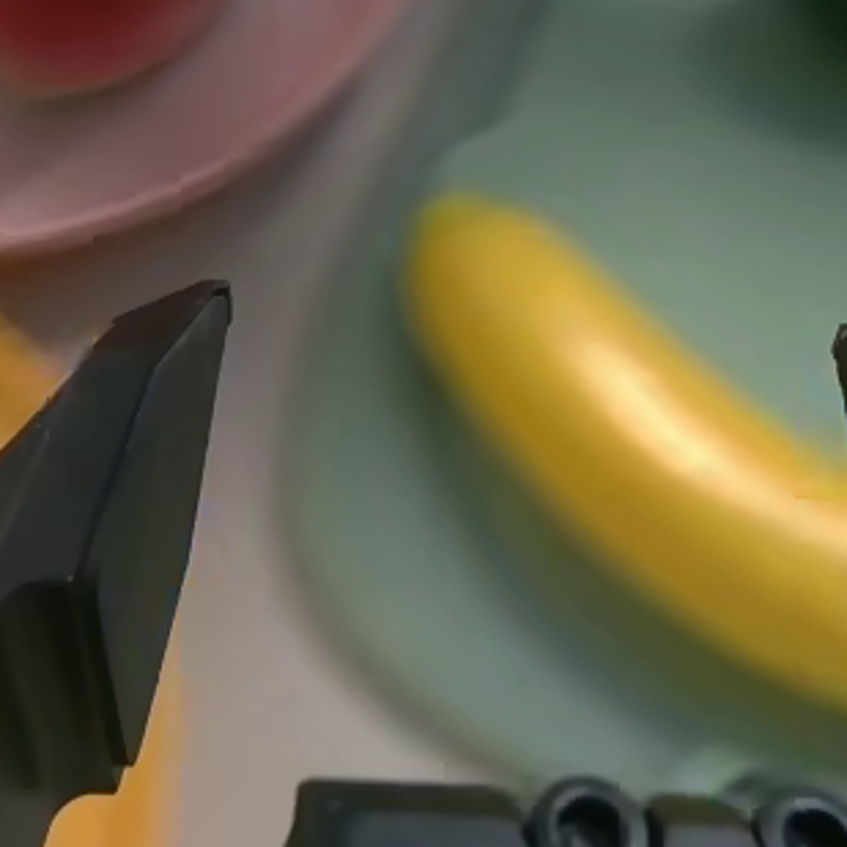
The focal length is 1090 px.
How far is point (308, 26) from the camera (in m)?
0.267
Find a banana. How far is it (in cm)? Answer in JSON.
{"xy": [667, 472], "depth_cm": 17.8}
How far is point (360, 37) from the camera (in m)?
0.256
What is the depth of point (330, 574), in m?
0.202
